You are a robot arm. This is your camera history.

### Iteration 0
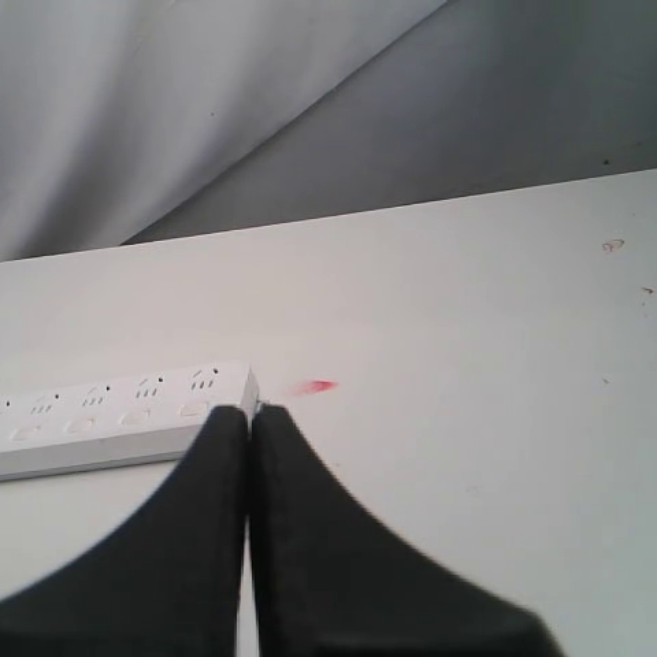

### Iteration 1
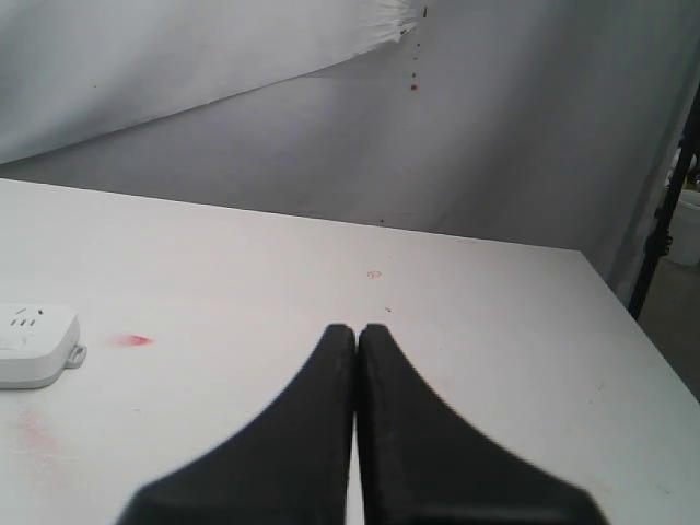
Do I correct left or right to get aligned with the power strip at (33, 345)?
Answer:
left
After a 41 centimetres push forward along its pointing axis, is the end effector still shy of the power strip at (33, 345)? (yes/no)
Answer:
no
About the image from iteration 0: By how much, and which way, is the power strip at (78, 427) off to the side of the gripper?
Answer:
10.5 centimetres left
